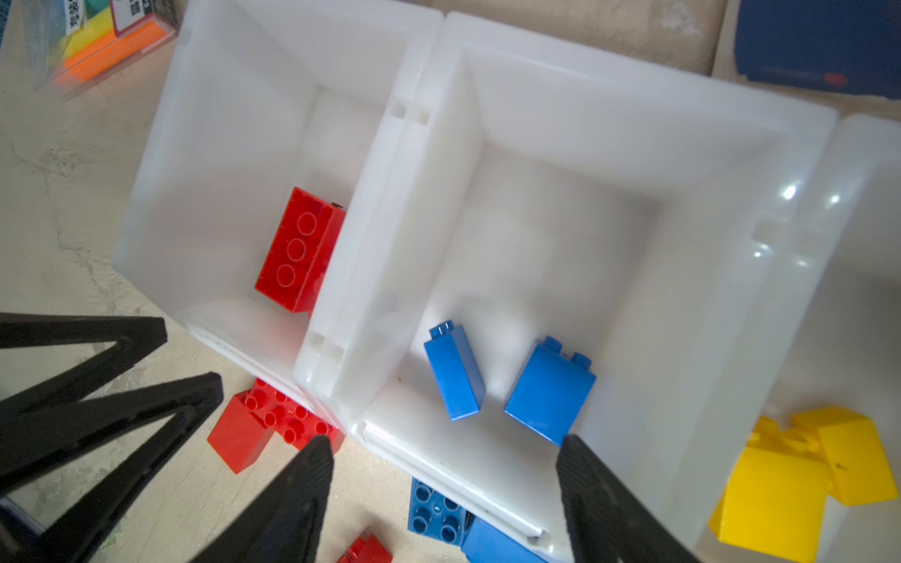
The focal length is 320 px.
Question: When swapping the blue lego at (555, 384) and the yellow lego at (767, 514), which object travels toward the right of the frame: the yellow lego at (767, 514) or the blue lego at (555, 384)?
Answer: the blue lego

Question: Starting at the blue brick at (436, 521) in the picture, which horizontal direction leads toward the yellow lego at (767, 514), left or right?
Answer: right

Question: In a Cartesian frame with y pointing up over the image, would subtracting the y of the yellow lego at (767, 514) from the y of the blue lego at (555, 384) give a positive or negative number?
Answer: positive

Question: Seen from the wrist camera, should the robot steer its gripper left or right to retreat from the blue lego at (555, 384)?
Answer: left

